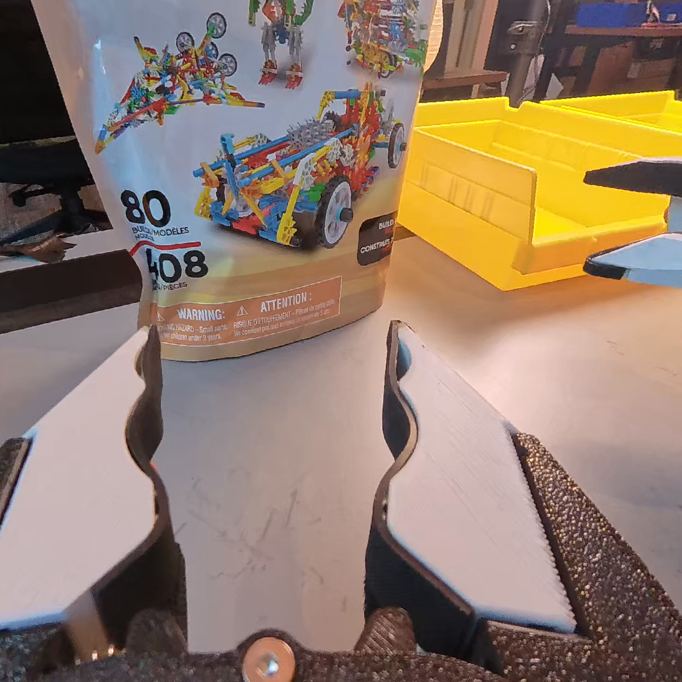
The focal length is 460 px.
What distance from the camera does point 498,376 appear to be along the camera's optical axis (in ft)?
1.062

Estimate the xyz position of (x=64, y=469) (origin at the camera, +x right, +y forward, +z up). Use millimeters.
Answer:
(-51, 75, -24)

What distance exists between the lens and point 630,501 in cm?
24.5

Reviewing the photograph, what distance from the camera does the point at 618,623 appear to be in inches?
2.48

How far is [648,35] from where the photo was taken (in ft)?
8.913

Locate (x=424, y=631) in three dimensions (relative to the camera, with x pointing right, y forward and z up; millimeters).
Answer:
(12, 68, -45)

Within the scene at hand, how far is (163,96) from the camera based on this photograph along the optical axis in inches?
9.40

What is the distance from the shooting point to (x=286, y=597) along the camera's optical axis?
0.183m

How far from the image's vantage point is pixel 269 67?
259 millimetres

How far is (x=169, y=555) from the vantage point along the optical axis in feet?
0.224

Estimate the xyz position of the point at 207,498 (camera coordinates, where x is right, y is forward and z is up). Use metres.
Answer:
(-0.070, 0.220, -0.082)

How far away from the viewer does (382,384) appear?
30.8cm
